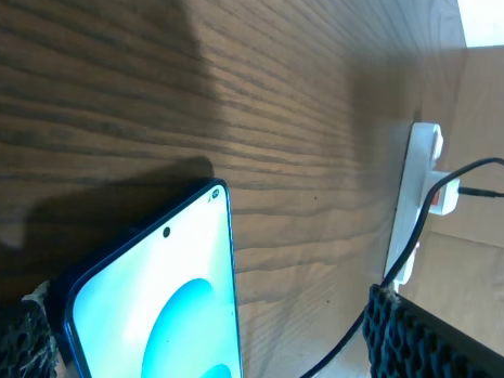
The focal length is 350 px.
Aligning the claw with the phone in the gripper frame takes 2 centimetres left and 1 centimetre down.
